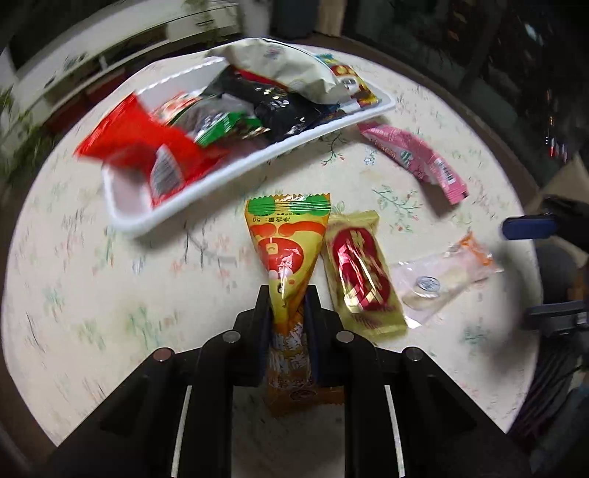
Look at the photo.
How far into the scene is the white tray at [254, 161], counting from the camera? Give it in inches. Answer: 5.8
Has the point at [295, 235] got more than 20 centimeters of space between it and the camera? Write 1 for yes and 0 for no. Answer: 0
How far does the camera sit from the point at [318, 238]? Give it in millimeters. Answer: 111
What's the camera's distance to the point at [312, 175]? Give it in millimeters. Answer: 183
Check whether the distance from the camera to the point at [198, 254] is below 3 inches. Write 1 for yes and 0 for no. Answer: 0
